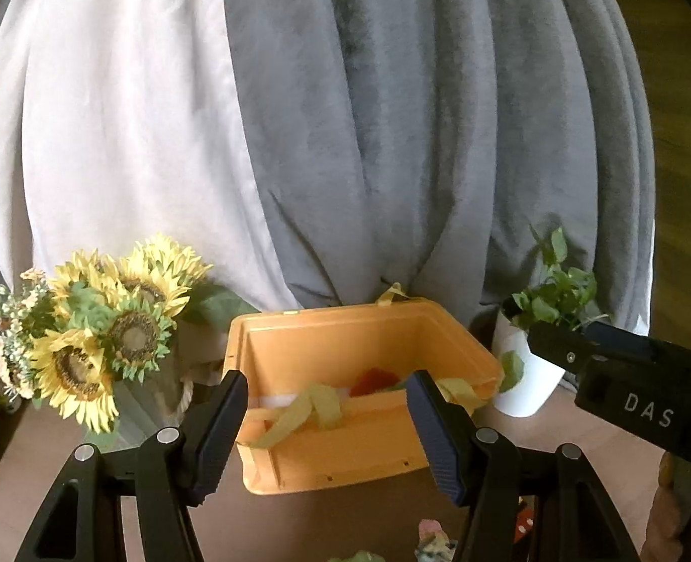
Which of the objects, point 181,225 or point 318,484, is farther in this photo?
point 181,225

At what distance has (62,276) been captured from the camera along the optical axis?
0.704 feet

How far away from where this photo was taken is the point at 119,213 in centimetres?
32.2

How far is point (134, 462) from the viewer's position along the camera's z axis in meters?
0.060

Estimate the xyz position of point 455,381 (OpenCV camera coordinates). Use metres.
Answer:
(0.102, 0.091, 0.263)

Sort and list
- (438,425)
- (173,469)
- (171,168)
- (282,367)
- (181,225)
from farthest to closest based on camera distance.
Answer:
(282,367) → (181,225) → (171,168) → (438,425) → (173,469)

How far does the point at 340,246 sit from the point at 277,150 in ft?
0.499

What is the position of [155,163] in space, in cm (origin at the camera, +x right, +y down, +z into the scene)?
(-23.6, -15.3, 31.7)

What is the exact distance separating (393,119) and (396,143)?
32mm

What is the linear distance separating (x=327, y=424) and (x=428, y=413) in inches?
6.96

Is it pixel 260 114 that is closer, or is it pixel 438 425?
pixel 438 425

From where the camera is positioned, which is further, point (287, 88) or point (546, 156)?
point (546, 156)

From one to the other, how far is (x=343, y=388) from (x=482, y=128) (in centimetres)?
41.4

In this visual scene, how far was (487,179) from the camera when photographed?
1.177 ft

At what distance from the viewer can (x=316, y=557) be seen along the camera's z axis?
0.708 ft

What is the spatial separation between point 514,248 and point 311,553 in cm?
51.6

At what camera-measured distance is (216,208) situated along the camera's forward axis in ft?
1.134

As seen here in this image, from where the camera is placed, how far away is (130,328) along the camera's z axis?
0.692 feet

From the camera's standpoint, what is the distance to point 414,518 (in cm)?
26.0

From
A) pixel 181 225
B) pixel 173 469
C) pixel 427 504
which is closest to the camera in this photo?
pixel 173 469

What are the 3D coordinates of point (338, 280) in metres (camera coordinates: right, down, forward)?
(-0.009, -0.001, 0.439)

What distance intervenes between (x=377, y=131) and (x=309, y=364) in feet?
1.068

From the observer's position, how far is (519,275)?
0.485 metres
